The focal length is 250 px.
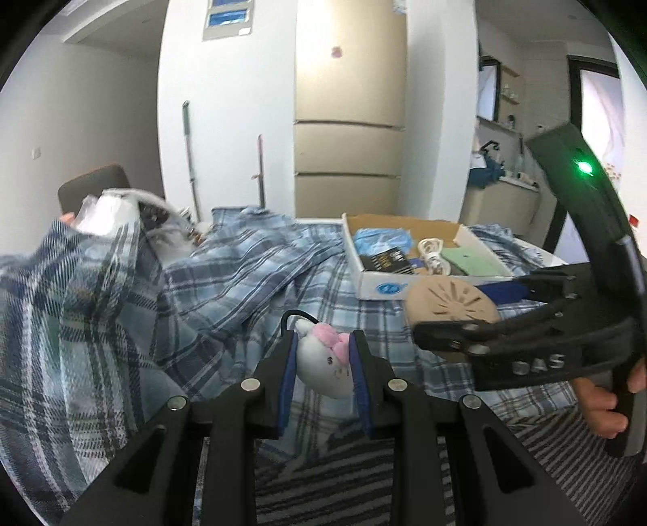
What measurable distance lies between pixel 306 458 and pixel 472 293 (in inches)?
6.75

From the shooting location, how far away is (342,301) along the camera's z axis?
0.30 meters

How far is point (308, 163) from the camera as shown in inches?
41.95

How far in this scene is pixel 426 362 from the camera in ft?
0.71

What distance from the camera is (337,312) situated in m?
0.28

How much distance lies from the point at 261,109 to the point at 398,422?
1682 mm

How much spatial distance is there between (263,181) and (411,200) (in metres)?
0.97

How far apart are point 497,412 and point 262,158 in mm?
1360

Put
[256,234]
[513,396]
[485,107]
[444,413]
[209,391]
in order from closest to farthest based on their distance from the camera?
[444,413] < [209,391] < [513,396] < [256,234] < [485,107]

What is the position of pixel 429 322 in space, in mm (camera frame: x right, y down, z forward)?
(66, 31, 143)

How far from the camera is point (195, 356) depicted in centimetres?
15.4

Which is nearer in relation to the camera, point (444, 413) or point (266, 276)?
point (444, 413)

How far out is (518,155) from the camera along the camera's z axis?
1.53m

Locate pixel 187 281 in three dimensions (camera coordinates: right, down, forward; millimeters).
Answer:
(-148, 8, 243)

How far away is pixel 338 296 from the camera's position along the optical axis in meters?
0.31

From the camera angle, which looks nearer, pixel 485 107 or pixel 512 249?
pixel 512 249

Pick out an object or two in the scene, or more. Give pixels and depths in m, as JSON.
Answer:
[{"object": "small white plush toy", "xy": [324, 370], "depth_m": 0.107}]

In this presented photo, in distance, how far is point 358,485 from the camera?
97 mm
